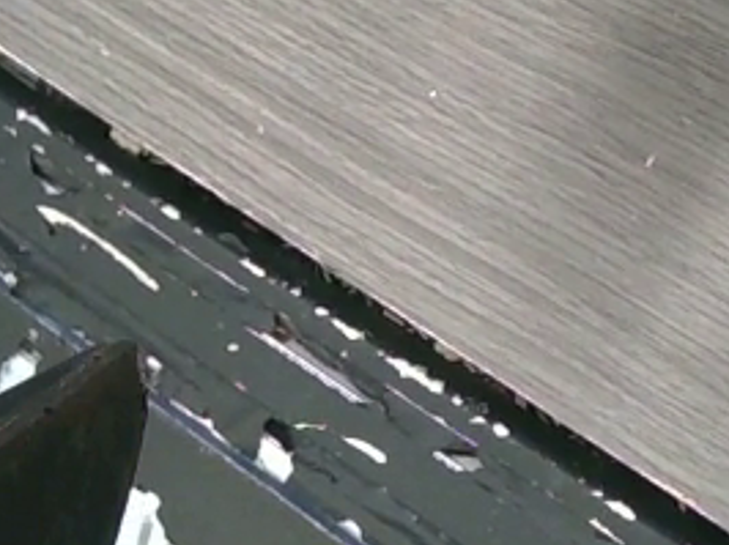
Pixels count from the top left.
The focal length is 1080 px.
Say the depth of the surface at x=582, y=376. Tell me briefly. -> 25.8 centimetres from the camera.
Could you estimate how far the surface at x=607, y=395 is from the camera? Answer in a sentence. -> I'd estimate 25.6 centimetres.
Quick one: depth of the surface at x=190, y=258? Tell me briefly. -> Roughly 31.6 centimetres from the viewpoint.
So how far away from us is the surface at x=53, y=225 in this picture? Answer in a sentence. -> The depth is 34.1 centimetres.
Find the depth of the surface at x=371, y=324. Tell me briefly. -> 28.9 centimetres or so.
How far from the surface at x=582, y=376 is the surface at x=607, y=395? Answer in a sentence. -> My estimate is 0.7 centimetres.
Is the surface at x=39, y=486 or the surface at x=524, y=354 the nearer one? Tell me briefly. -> Closer: the surface at x=39, y=486
